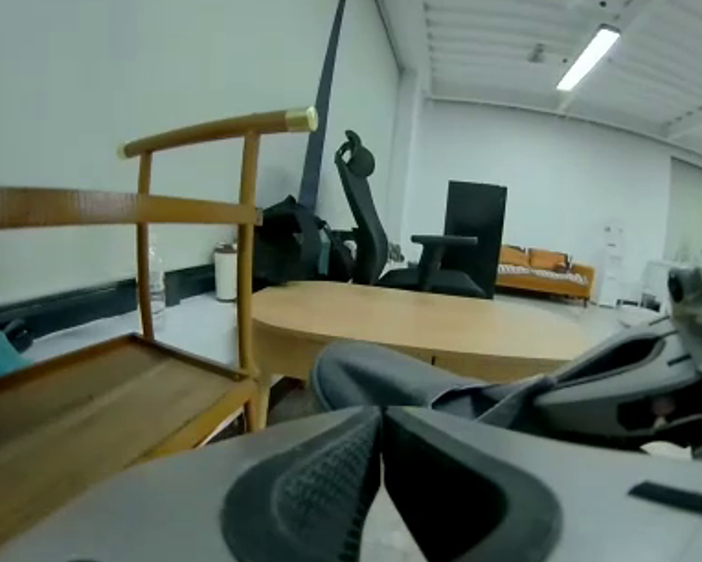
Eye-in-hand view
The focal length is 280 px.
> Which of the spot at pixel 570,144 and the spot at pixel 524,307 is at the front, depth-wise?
Pretty sure it's the spot at pixel 524,307.
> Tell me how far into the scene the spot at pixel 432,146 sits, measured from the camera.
About 3.76m from the camera.
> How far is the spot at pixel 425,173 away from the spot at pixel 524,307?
approx 3.41m
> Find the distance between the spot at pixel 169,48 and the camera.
I'd estimate 0.53m.
